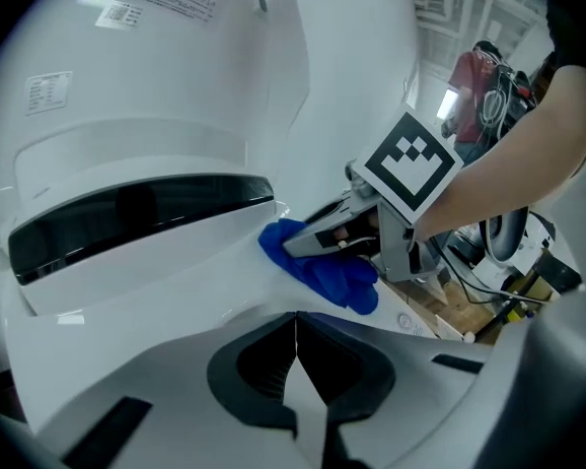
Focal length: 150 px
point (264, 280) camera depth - 6.8 inches
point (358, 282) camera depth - 6.6 inches
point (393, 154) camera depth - 3.5 inches
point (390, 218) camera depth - 4.4 inches
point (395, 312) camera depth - 7.1 inches
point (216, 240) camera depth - 5.9 inches
